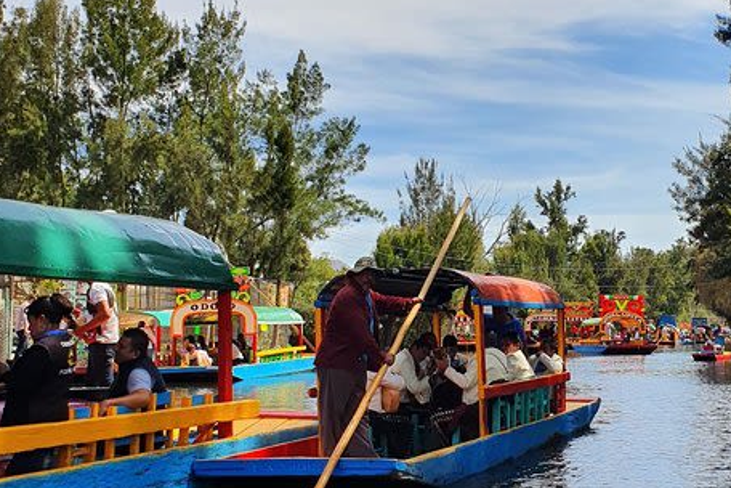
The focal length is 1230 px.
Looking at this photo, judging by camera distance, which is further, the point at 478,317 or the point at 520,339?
the point at 520,339

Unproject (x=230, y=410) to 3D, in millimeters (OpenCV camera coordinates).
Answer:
(-1458, 1790, 13333)

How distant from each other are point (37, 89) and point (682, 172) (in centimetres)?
4046

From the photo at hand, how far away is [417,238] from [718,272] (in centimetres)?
1802

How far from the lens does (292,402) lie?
29.4m

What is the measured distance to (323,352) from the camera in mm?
12781

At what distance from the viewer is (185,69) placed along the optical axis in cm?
5748

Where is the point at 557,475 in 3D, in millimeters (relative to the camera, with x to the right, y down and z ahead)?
(2332, 2823, 14827)

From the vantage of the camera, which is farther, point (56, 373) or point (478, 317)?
point (478, 317)

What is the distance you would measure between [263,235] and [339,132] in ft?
24.6

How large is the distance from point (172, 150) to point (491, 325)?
38415 mm

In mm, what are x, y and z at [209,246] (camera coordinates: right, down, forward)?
(-1667, 29, 13312)

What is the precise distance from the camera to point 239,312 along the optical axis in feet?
142

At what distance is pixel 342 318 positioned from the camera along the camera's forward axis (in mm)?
12383

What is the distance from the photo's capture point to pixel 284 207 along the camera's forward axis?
57.6m

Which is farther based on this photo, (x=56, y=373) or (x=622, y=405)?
(x=622, y=405)

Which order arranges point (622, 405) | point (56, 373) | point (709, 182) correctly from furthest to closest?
point (709, 182) > point (622, 405) > point (56, 373)

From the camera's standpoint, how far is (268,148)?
5800 cm

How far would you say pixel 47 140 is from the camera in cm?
5269

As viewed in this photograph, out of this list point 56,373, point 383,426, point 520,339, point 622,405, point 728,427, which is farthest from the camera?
point 622,405

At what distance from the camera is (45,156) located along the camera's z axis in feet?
173

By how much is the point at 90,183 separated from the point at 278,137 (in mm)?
9187

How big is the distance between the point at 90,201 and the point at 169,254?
4132 centimetres
